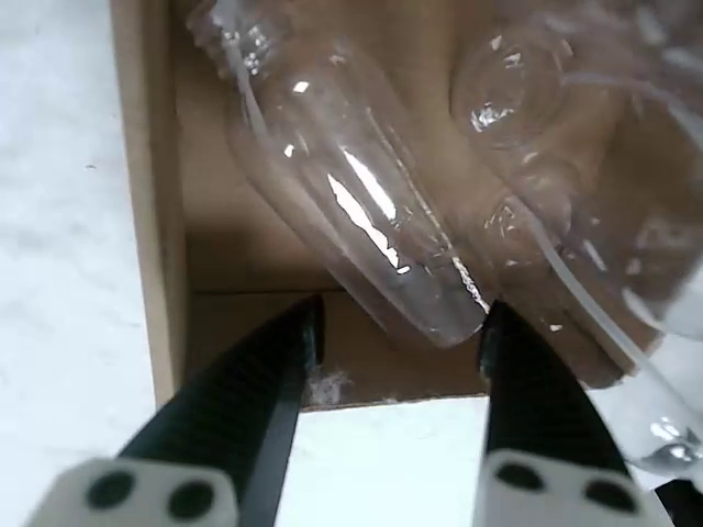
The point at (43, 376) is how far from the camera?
I'd estimate 0.170m.

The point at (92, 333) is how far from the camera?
I'd estimate 0.167m.

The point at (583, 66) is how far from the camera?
I'd estimate 0.161m.

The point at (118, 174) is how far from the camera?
I'd estimate 0.141m.

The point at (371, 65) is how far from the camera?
I'd estimate 0.142m.

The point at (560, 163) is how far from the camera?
I'd estimate 0.180m.

